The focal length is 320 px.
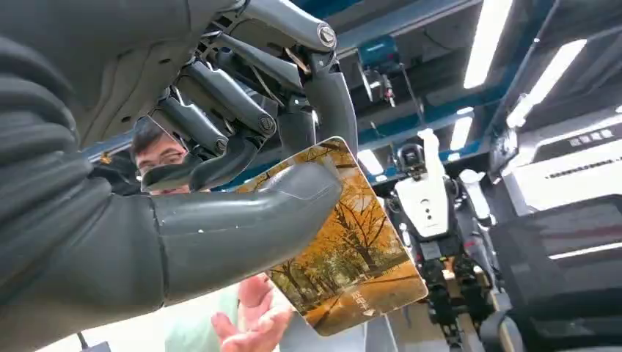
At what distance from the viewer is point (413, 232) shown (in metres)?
1.897

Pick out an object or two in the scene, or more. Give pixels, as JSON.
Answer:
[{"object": "card", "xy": [345, 250]}]
